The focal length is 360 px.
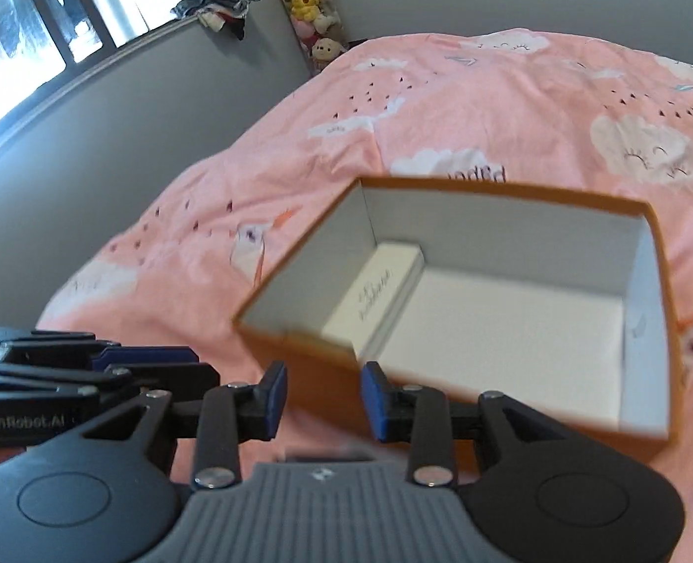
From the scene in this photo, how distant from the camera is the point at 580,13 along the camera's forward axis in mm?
1078

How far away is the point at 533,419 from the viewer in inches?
2.96

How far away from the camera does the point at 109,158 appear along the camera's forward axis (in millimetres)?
1216

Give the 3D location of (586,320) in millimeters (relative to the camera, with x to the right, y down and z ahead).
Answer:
(238, 38, 312)

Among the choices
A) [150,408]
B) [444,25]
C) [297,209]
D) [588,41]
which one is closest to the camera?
[150,408]

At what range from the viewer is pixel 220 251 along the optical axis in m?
0.469

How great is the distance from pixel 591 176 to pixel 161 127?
5.229 ft

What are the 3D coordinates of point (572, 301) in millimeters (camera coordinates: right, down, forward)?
(232, 20, 330)

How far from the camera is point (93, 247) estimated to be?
1.235 metres

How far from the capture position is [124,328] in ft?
1.118

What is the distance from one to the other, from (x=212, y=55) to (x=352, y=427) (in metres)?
1.830

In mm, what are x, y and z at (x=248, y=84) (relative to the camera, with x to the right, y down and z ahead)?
(-500, -1034, 1701)

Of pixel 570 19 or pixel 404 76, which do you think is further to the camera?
pixel 570 19

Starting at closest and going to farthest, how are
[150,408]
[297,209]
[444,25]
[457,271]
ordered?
[150,408], [457,271], [297,209], [444,25]

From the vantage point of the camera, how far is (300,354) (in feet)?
0.789

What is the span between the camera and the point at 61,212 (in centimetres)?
109.5

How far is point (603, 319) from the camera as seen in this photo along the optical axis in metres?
0.305

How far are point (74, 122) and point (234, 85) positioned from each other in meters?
0.839

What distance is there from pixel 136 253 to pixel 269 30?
181.4 centimetres

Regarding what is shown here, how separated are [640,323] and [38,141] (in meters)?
1.664

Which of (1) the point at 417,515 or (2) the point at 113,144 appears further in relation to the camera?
(2) the point at 113,144

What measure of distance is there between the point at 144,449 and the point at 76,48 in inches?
70.28

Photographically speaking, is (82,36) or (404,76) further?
(82,36)
